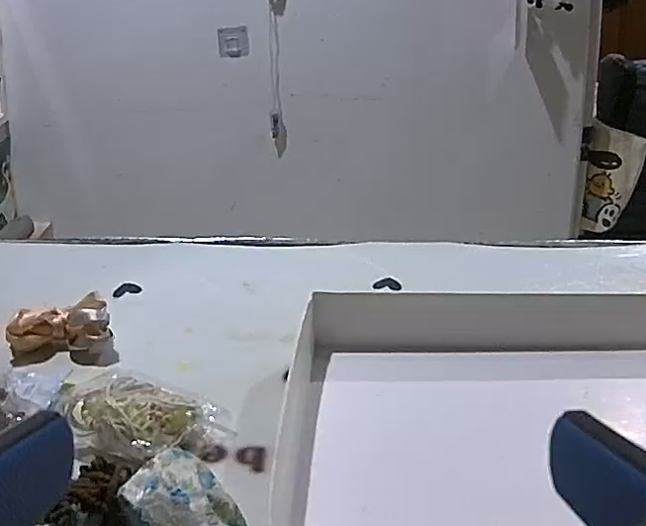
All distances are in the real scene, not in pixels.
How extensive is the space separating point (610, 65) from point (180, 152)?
2.854ft

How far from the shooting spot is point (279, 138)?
4.518ft

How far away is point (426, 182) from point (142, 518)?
3.667ft

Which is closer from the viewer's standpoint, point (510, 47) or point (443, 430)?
point (443, 430)

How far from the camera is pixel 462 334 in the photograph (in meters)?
0.607

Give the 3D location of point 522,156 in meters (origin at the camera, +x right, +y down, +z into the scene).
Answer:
(0.384, -0.203, 1.370)

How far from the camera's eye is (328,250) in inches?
31.17

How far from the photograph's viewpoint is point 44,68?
1336 mm

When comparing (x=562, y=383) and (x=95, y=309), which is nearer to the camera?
(x=562, y=383)

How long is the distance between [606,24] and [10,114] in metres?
2.779

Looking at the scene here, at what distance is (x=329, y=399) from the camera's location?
21.64 inches

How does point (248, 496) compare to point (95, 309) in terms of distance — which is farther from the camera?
point (95, 309)

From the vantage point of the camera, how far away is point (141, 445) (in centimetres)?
46.2

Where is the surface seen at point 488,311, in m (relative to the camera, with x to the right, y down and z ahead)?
(0.137, 0.041, 0.600)

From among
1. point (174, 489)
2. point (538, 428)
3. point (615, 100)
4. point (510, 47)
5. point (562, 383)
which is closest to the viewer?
point (174, 489)

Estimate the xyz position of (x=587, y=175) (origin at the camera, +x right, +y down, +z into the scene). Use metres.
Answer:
(0.543, -0.176, 1.439)

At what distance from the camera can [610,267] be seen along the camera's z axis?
74.4cm

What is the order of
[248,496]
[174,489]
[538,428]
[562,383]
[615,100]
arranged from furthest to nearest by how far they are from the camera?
[615,100] → [562,383] → [538,428] → [248,496] → [174,489]

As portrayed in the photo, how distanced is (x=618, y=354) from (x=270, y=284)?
0.336 metres

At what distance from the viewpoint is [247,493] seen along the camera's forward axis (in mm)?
461

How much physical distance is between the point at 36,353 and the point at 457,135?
3.142 ft

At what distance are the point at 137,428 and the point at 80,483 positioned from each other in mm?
88

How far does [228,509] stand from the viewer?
394 mm
